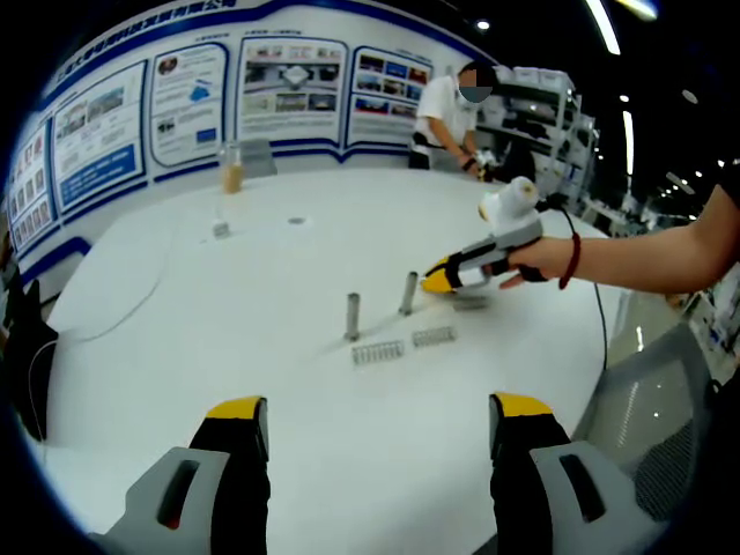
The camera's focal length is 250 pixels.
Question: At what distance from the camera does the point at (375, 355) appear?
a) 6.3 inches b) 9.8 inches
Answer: b

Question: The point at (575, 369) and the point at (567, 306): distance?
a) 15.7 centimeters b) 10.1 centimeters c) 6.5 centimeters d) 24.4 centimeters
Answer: a

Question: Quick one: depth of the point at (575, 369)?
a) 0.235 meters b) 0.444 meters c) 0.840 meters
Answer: a

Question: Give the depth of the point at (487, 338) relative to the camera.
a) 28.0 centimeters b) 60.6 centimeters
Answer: a

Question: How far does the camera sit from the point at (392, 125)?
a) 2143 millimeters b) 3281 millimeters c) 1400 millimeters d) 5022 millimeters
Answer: a

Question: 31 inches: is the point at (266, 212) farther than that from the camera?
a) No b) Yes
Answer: a

